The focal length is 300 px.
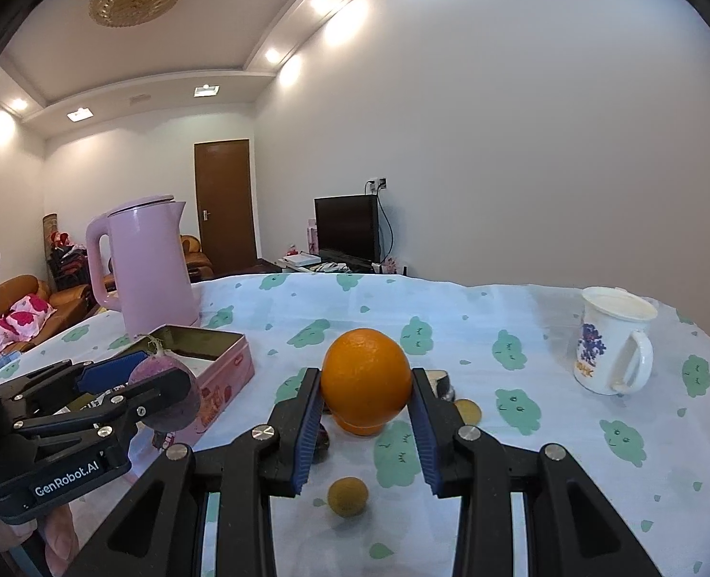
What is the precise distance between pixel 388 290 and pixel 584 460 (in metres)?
0.33

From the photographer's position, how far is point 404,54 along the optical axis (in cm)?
139.9

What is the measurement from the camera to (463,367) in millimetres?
308

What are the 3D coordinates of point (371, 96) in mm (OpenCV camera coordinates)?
(107, -1342, 1743)

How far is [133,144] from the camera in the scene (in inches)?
117.72

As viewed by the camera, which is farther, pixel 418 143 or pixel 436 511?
pixel 418 143

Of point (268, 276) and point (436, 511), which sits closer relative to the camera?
point (436, 511)

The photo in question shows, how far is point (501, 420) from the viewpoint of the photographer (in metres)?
0.22

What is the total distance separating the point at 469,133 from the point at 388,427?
145.3 centimetres

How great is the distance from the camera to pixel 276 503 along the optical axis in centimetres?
15.5

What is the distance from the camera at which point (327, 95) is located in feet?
7.15

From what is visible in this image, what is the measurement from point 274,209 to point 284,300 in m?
3.45

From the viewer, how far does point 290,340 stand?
15.51 inches

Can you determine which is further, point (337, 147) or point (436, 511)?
point (337, 147)

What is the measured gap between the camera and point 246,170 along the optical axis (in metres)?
4.07

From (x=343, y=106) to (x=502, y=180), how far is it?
1.49 meters

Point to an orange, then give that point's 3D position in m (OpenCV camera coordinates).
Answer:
(365, 380), at (0.003, 0.032, 0.098)

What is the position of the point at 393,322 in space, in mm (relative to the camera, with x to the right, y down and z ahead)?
(53, 47, 398)
